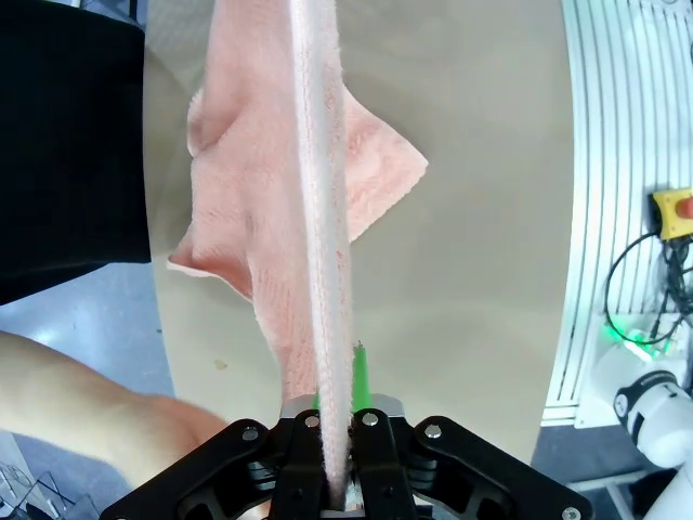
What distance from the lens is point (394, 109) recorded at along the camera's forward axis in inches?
17.85

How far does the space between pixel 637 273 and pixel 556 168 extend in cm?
32.4

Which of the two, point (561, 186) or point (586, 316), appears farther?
point (586, 316)

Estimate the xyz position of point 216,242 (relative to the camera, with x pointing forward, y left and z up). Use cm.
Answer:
(49.2, 16.8, 3.2)

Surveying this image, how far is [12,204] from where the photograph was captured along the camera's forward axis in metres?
0.32

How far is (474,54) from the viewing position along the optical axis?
0.42 meters

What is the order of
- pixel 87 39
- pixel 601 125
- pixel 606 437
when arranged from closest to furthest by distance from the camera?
1. pixel 87 39
2. pixel 601 125
3. pixel 606 437

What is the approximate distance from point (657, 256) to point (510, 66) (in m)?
0.46

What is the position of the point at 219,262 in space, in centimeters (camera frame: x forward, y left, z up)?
(50.4, 16.7, 0.5)

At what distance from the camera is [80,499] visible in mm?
2113

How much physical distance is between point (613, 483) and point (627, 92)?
77.25 inches

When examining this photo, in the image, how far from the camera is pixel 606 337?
59.8 cm

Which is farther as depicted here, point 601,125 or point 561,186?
point 601,125

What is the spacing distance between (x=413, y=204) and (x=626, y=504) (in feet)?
6.64

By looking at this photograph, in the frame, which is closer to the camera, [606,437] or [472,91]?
[472,91]

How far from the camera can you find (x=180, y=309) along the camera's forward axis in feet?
1.86

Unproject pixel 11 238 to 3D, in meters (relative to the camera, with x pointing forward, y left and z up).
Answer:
(0.325, 0.374, 0.031)

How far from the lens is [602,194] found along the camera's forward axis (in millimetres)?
554

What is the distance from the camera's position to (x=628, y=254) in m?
0.57

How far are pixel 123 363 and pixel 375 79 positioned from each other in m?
1.88

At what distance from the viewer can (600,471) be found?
1527 millimetres

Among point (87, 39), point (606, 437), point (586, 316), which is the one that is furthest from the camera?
point (606, 437)

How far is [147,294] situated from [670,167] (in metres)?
1.86
